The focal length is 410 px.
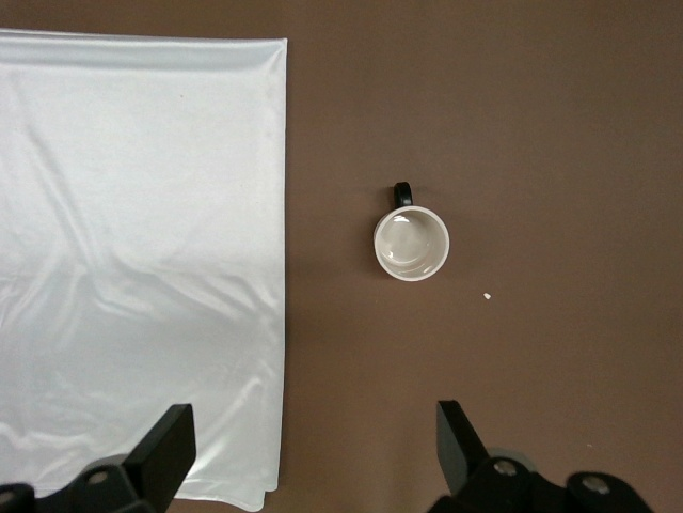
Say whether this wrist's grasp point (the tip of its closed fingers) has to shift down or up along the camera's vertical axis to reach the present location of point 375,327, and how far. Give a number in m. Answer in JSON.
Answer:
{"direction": "down", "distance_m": 0.045}

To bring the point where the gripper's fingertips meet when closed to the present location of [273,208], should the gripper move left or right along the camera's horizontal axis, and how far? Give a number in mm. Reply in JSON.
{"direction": "left", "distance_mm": 91}

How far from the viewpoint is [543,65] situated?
1.871 feet

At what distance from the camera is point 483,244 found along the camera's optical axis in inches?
23.82

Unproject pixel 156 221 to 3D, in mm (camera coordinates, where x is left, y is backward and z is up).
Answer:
(276, -605, 54)

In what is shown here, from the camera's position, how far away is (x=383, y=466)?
2.138 ft

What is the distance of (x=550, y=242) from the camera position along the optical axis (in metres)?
0.60

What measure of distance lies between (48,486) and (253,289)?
47.3 centimetres

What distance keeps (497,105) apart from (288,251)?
0.36 m

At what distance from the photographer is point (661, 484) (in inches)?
25.66

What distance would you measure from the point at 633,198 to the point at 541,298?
0.635ft

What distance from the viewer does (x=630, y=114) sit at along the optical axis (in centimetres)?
57.7

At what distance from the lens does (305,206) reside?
60.0 centimetres

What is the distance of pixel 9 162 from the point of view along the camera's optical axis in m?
0.59

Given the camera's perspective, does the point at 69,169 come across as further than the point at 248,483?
No

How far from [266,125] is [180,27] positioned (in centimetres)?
17.7

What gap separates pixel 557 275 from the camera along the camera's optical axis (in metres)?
0.61

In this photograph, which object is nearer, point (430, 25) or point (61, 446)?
point (430, 25)

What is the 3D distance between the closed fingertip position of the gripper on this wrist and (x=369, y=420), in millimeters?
518

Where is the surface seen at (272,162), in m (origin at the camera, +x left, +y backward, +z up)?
(0.102, -0.592, 0.136)

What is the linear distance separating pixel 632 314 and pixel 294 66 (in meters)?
0.62

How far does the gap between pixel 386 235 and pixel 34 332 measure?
55.9cm

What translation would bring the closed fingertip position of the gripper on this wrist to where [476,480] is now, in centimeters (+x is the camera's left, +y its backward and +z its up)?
(-4.5, 5.9, 0.3)

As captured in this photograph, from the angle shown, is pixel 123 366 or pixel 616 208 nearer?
pixel 616 208

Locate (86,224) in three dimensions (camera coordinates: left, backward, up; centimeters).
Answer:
(38.0, -60.6, 4.9)
